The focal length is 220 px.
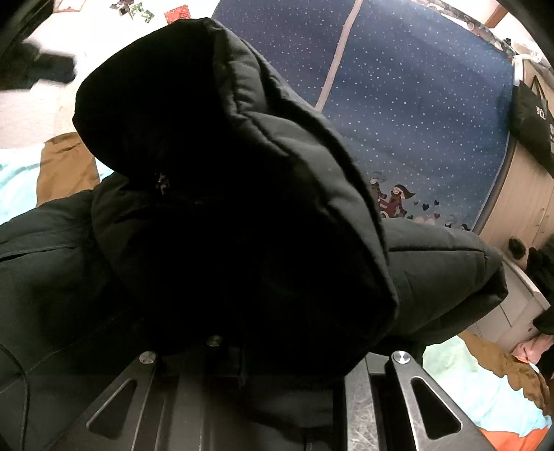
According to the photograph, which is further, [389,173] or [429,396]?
[389,173]

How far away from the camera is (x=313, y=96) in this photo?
726 millimetres

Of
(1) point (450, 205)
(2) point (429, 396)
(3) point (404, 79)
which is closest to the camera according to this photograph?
(2) point (429, 396)

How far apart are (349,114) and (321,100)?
0.118m

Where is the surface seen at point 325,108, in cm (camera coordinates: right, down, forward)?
(17.8, -43.4, 72.4)

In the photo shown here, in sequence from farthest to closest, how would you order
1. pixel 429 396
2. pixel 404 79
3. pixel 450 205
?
pixel 450 205, pixel 404 79, pixel 429 396

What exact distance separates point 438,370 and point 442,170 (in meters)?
0.711

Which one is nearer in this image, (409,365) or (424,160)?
(409,365)

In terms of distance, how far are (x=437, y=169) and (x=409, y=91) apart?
305 mm

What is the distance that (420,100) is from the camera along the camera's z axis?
578 millimetres

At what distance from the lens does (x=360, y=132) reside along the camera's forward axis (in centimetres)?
69.9

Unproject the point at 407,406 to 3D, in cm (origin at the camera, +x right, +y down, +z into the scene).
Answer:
(4.0, 5.3, 4.0)

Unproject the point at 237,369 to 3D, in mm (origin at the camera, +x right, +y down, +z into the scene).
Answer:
(-14, 51, 65)

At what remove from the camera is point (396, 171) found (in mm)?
686

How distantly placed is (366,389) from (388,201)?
787mm

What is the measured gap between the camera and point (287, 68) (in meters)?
0.731

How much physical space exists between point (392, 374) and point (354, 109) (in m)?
0.826

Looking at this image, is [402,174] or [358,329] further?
[402,174]

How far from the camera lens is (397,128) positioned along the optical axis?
64.7cm

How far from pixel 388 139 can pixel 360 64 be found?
1.030 feet

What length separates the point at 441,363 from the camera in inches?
7.59

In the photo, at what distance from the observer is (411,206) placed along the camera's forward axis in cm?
70.3

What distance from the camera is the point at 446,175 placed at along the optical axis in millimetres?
624
